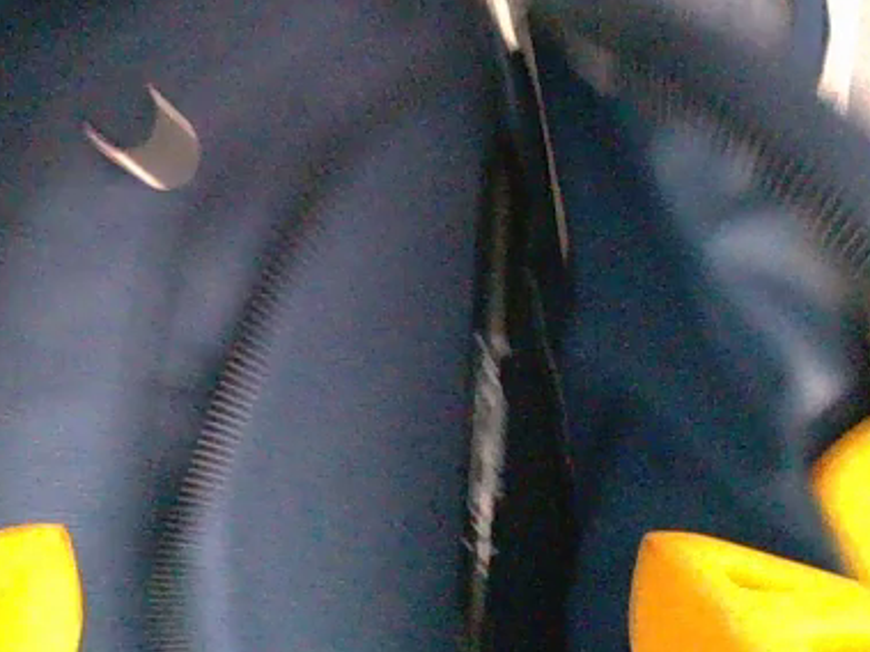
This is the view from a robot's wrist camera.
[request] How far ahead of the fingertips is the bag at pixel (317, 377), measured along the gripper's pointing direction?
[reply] about 10 cm
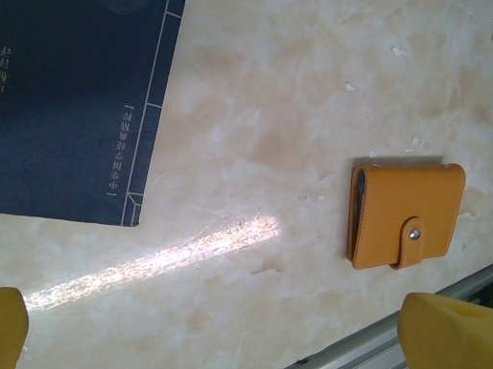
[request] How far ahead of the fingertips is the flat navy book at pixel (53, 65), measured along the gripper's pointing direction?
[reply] about 11 cm
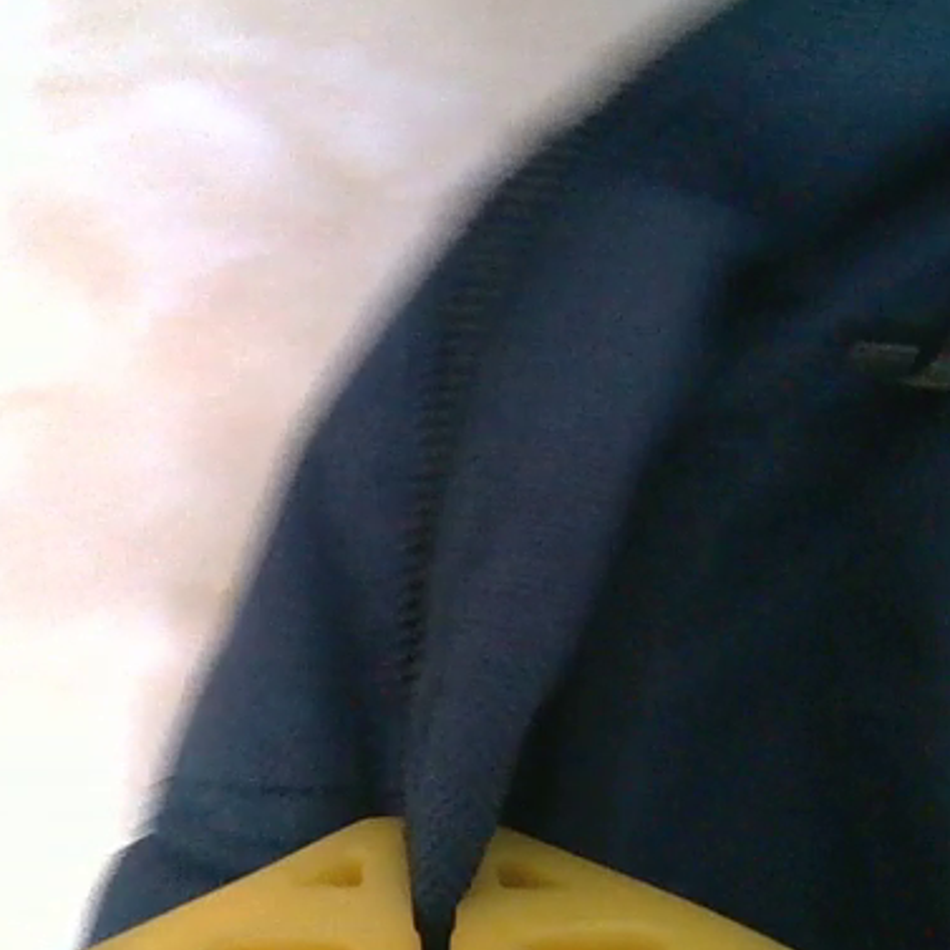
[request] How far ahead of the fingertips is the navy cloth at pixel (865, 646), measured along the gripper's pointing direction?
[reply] about 5 cm
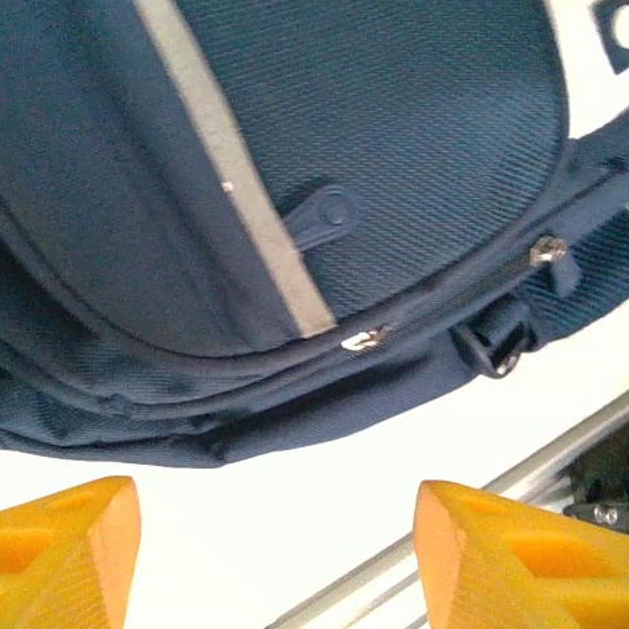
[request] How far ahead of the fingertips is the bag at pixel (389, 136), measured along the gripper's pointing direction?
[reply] about 8 cm
